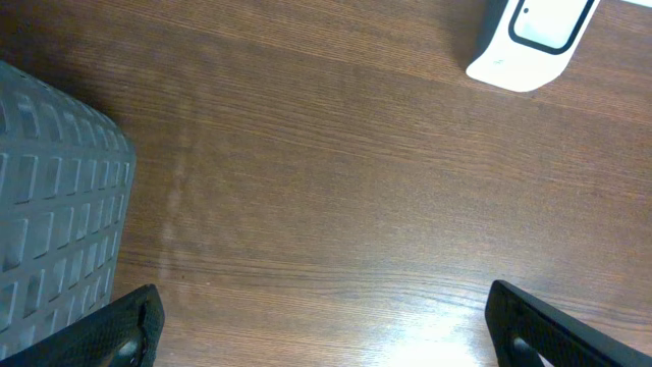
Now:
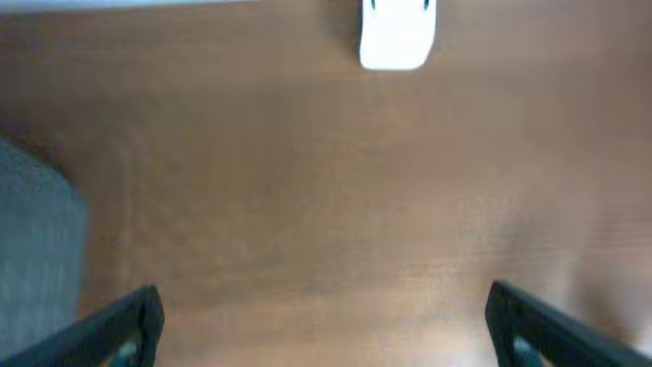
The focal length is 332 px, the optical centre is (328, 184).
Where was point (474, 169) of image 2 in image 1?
[529, 219]
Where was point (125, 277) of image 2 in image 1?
[169, 238]
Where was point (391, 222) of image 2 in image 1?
[436, 250]
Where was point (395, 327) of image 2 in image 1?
[409, 341]
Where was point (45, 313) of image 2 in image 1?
[102, 279]
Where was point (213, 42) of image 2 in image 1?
out of view
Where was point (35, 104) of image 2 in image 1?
[83, 13]
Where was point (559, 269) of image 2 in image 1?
hidden
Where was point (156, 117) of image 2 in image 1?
[223, 71]
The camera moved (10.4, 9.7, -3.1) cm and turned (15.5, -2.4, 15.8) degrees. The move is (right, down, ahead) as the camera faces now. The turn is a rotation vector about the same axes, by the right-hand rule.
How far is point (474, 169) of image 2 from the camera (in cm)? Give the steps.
In image 1: (529, 219)
Lens distortion: small
Without the rotation = (529, 219) rotated by (-15.5, 2.4, -15.8) degrees = (573, 252)
Parallax in x = 573 − 474 = 99 px
Pixels from centre = 573 − 328 = 245 px
Depth = (focal length × move right − pixels from centre × move ahead) / parallax = (332 × 10.4 − 245 × (-3.1)) / 99 = (3452.8 − (-759.5)) / 99 = 4212.3 / 99 = 42.5 cm
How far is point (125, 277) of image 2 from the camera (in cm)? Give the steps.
In image 1: (169, 238)
Lens distortion: small
Without the rotation = (169, 238) rotated by (-15.5, 2.4, -15.8) degrees = (205, 379)
Parallax in y = 379 − 277 = 102 px
Pixels from centre = 379 − 184 = 195 px
Depth = (focal length × move down − pixels from centre × move ahead) / parallax = (332 × 9.7 − 195 × (-3.1)) / 102 = (3220.4 − (-604.5)) / 102 = 3824.9 / 102 = 37.5 cm
